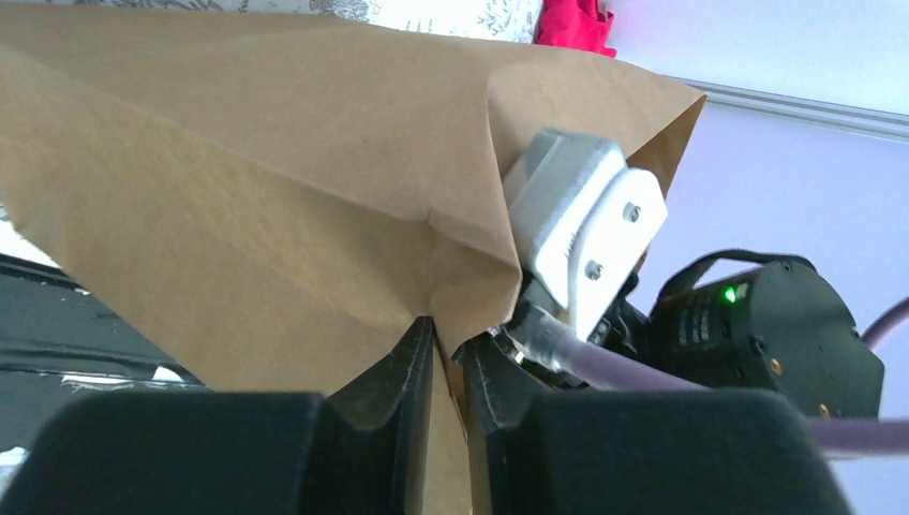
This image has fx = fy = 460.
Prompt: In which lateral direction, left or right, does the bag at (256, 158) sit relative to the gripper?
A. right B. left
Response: B. left

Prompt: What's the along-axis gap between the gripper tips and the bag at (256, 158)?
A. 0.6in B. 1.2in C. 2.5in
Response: B. 1.2in

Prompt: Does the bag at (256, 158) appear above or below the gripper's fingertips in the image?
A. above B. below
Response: A. above

